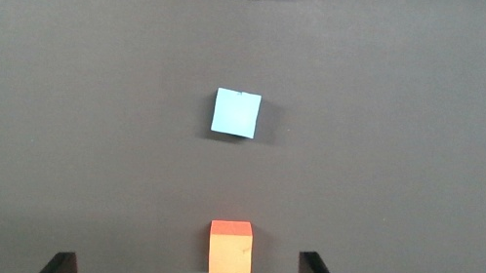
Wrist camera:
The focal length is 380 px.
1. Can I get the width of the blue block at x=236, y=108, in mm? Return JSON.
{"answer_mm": 59}
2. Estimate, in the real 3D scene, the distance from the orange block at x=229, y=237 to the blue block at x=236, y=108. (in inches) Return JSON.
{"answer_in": 7.2}
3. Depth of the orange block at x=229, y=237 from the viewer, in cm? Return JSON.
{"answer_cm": 53.9}
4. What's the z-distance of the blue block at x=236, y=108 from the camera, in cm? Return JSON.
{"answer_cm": 52.9}
